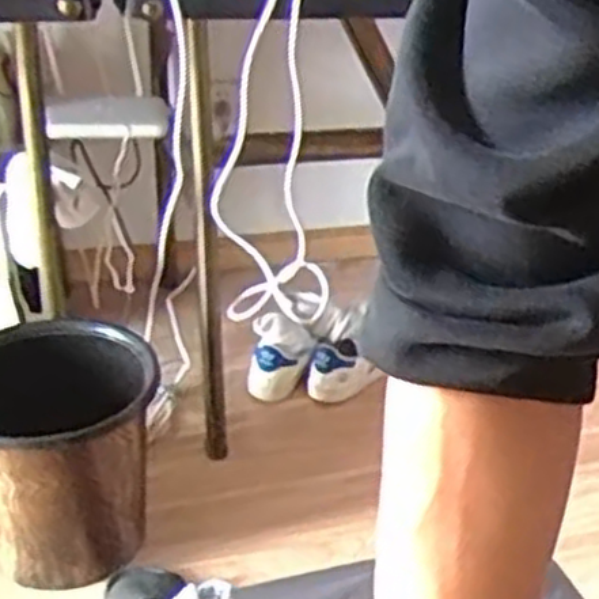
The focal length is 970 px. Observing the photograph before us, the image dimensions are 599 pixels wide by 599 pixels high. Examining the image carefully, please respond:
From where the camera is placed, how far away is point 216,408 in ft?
4.965

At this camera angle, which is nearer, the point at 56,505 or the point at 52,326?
the point at 56,505

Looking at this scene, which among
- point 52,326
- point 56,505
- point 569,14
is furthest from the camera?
point 52,326

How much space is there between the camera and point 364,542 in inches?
53.88

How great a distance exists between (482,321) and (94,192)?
4.090ft

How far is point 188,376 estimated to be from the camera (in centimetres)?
168.2

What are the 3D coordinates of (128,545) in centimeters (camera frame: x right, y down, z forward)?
(-22.8, 33.1, 134.5)

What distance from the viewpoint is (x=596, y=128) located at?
1.017 ft

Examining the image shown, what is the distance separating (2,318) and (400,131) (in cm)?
151.5

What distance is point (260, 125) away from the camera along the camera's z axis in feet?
4.570

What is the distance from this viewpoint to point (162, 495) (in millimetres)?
1483

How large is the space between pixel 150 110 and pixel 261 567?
752 mm

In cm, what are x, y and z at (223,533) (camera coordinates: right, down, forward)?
(-10.6, 33.2, 140.2)

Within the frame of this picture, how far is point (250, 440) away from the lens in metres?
1.589

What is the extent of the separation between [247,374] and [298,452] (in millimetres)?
195

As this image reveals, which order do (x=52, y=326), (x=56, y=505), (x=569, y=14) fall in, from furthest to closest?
(x=52, y=326) > (x=56, y=505) > (x=569, y=14)

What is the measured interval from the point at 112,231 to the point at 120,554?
65.0cm

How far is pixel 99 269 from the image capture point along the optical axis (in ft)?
6.000

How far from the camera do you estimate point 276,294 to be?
144.0cm

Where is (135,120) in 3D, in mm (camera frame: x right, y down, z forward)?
(-250, -276, 1526)

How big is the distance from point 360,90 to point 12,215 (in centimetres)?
61.2
